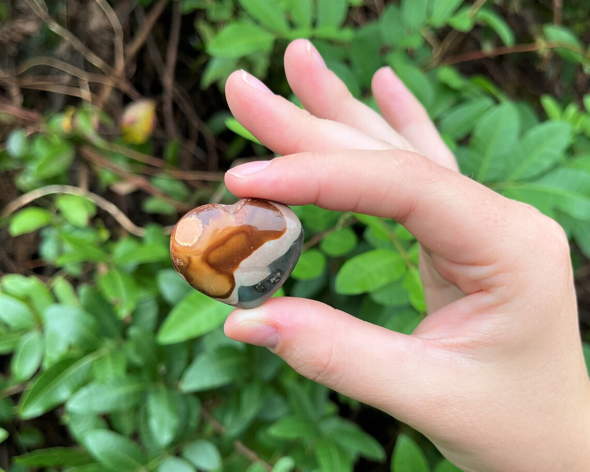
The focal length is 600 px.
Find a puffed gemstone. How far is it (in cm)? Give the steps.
Location: (237, 250)
Edge pixels: (171, 256), (302, 243)
Size in the image = √((302 - 171)² + (256 - 243)²) = 132 px
Physical size ≈ 3.7 cm
Distance from the camera = focal length × physical size / size in the image = 600 × 3.7 / 132 = 16.8 cm
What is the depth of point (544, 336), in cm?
16.7
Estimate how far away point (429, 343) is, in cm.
17.0
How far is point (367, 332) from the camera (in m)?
0.168
